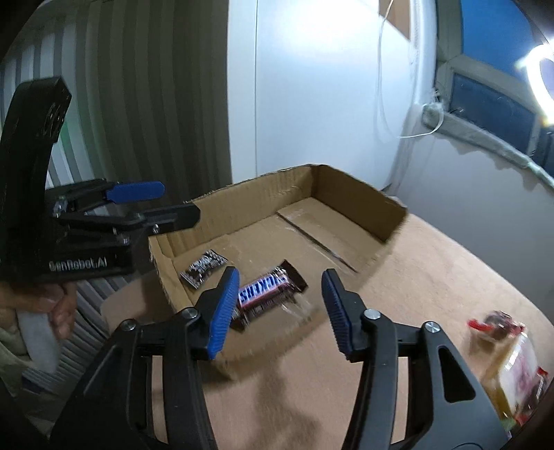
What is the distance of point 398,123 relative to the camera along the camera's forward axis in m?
0.52

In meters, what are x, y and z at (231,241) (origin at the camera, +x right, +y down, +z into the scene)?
(-0.057, 0.028, 0.257)

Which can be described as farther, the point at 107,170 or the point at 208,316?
the point at 107,170

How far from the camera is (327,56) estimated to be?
0.816ft

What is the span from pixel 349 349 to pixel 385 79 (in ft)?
1.75

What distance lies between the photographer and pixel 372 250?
0.820 ft

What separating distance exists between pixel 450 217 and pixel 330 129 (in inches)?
22.51

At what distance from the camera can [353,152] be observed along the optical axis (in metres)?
0.43

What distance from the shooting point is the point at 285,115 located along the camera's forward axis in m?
0.26

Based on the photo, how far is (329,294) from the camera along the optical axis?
10.0cm

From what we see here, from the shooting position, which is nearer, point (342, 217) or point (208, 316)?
point (208, 316)

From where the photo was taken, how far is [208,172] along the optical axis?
1.020 feet

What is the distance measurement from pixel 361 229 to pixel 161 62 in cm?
37.8

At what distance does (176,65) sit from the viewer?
0.739 ft

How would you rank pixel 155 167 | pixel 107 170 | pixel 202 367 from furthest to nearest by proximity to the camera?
pixel 155 167 > pixel 107 170 > pixel 202 367

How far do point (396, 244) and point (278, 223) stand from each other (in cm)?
16.9

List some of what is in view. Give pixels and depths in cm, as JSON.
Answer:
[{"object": "black candy", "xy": [203, 268], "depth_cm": 20.6}, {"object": "tan tabletop", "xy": [433, 277], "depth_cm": 21.4}]

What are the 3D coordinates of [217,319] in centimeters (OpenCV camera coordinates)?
(-2.4, 4.0, 7.6)
